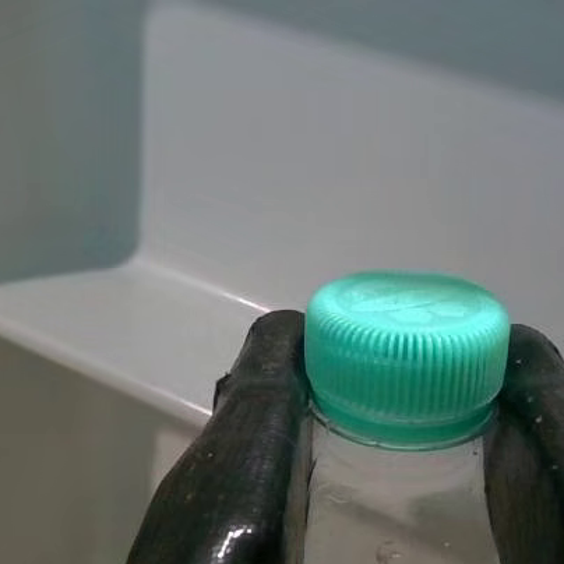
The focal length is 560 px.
* **width of the green cap at (405, 348) in scene:** 0.027 m
